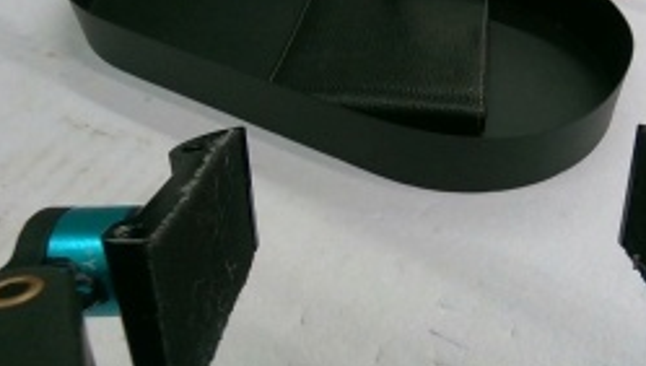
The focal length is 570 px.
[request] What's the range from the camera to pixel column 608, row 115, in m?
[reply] About 0.220 m from the camera.
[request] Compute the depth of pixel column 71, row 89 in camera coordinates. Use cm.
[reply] It's roughly 28.6 cm from the lens.
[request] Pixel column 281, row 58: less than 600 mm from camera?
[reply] yes
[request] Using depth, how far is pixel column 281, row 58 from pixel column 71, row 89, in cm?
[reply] approx 10.2 cm
